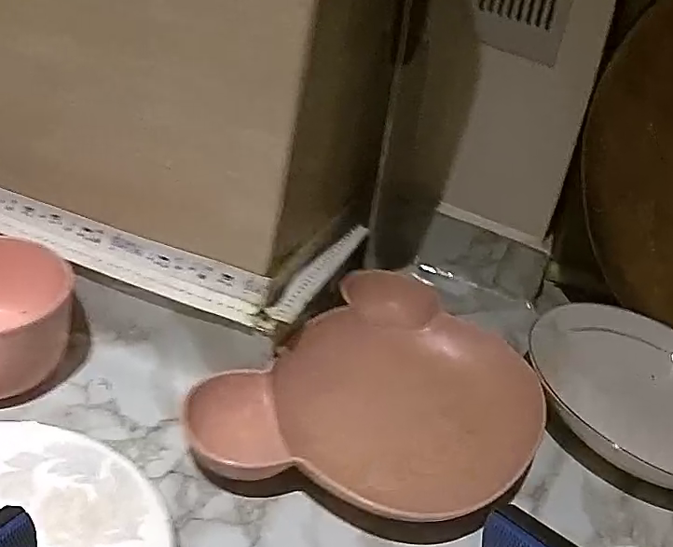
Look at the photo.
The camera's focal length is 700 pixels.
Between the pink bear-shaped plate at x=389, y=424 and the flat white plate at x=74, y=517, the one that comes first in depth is the flat white plate.
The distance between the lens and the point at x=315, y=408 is 397 mm.
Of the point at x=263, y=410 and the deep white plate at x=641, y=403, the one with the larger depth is the deep white plate at x=641, y=403.
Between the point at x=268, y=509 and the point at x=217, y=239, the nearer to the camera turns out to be the point at x=268, y=509.
